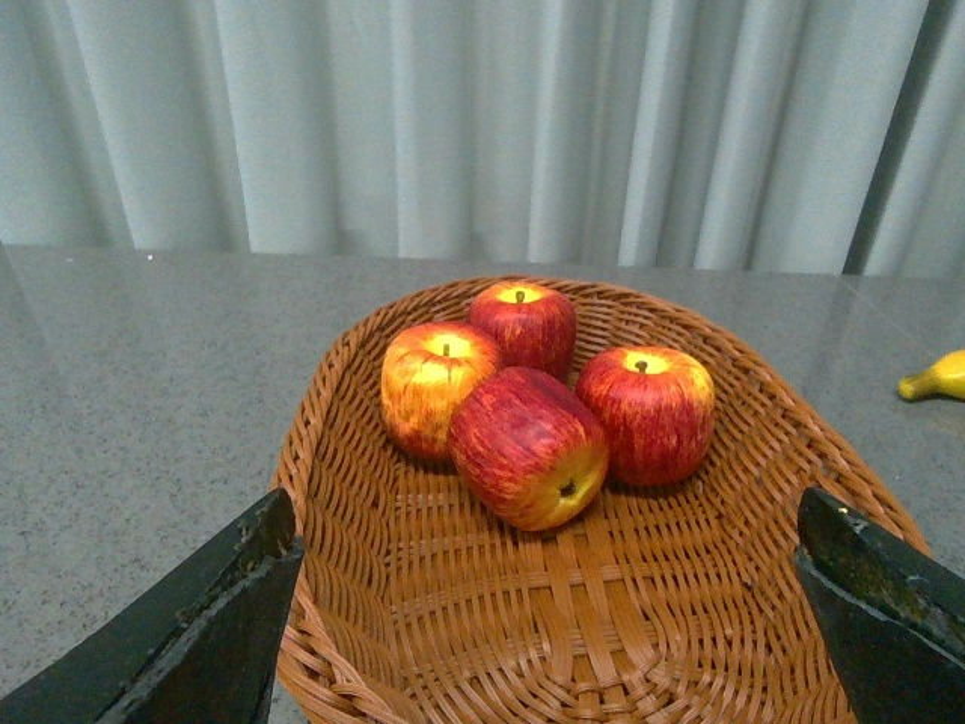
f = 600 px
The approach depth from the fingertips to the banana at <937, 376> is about 279 mm.
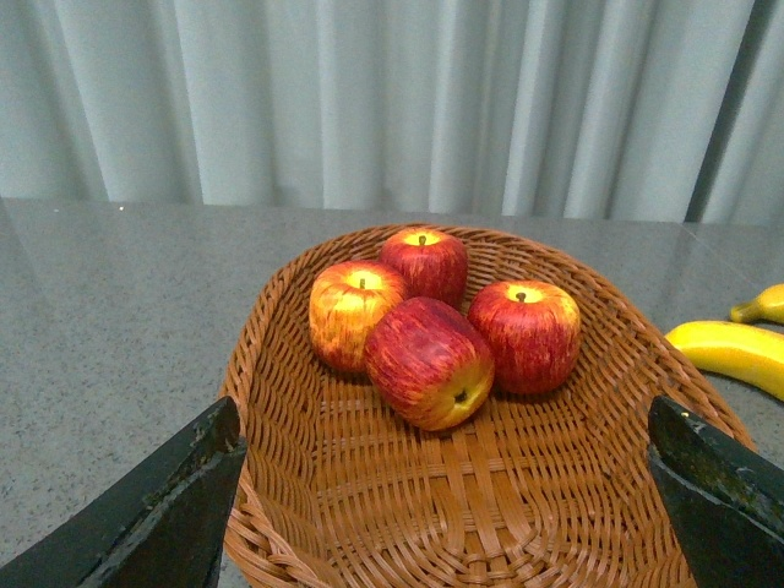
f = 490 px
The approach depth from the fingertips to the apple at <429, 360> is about 127 mm.
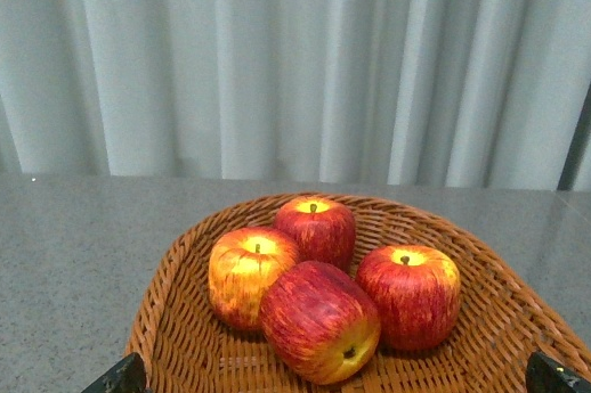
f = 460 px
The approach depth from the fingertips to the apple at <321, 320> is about 127 mm.
